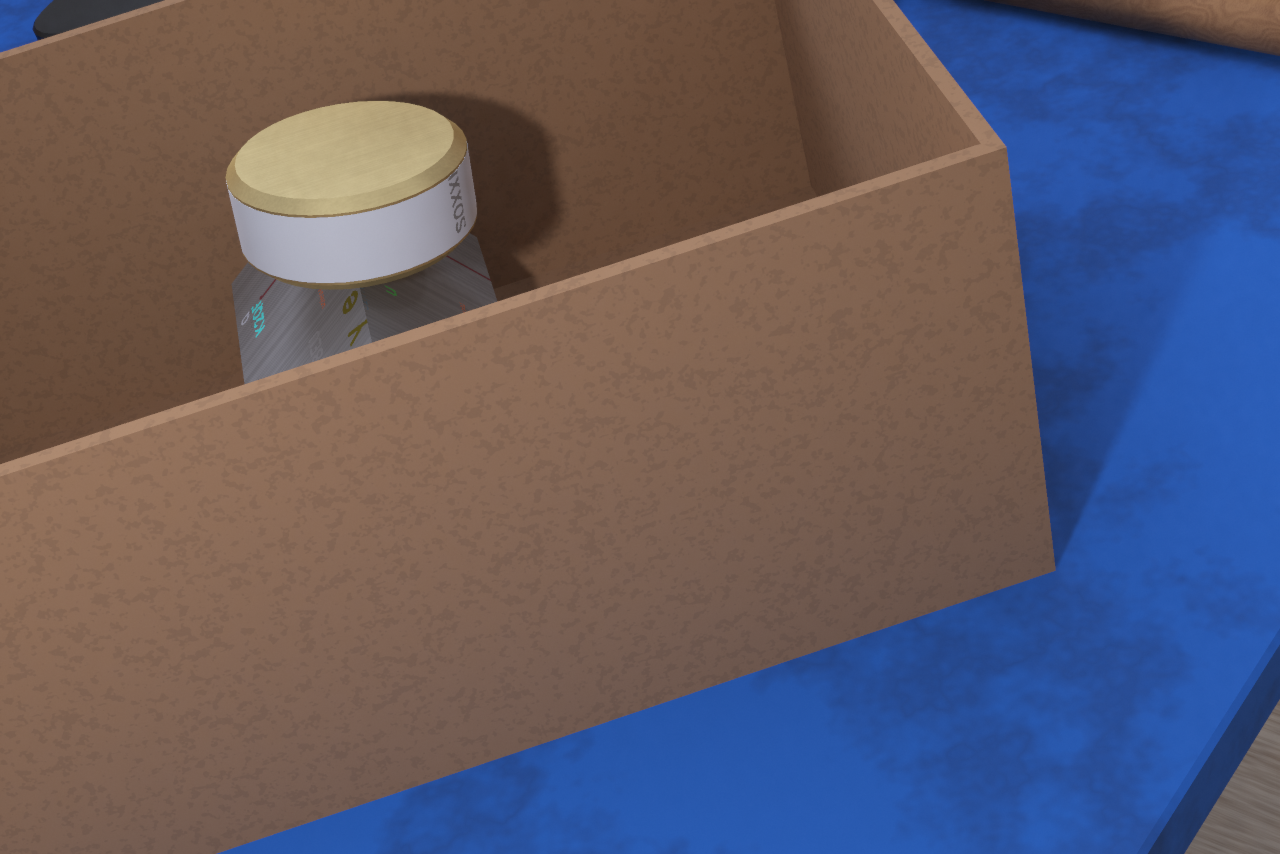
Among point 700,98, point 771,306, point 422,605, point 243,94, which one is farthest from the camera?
point 700,98

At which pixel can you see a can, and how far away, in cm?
[352,194], 65.1 cm

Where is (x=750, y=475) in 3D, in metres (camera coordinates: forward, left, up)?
(0.592, -0.034, -0.015)

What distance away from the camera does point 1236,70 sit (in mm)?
843

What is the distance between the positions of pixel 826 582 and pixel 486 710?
117 mm

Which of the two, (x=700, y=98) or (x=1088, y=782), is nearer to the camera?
(x=1088, y=782)

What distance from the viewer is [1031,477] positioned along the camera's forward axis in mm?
621

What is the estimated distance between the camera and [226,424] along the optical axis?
0.536 meters

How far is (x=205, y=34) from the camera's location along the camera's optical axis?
2.419 ft

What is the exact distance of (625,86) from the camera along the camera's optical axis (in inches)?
31.21

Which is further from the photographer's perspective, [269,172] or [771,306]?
[269,172]

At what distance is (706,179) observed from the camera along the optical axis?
2.719ft

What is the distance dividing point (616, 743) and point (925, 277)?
18.7 cm

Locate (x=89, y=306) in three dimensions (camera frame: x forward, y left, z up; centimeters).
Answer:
(79.6, 22.5, 4.9)

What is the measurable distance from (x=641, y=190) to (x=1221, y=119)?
245 millimetres

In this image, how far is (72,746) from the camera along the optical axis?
59.4cm

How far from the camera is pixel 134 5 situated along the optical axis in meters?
1.112

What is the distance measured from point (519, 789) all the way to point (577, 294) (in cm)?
18.1
